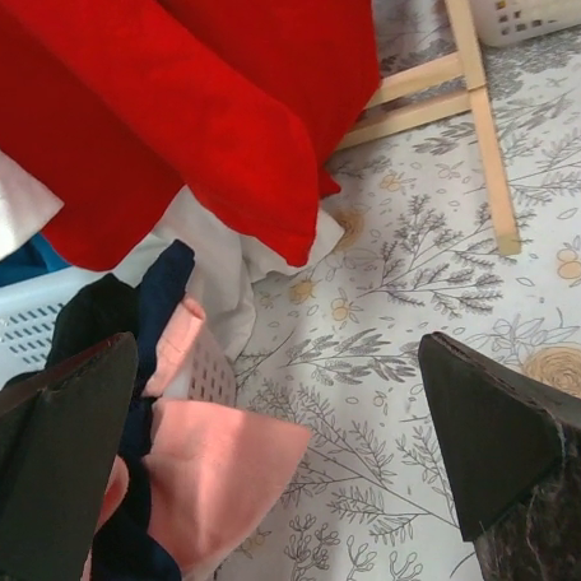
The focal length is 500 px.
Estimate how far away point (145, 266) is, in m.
0.26
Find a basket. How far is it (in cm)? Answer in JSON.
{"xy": [519, 4], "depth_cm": 34.3}
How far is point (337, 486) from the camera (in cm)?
28.0
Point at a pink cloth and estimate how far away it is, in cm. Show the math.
Position in the image: (184, 326)
Opposite edges: (146, 395), (197, 302)
Apparent size = sqrt((197 - 146)**2 + (395 - 302)**2) = 106 px
Physical size ~ 5.0 cm
Depth = focal length * physical size / apparent size = 500 * 5.0 / 106 = 23.6 cm
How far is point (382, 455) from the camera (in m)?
0.28
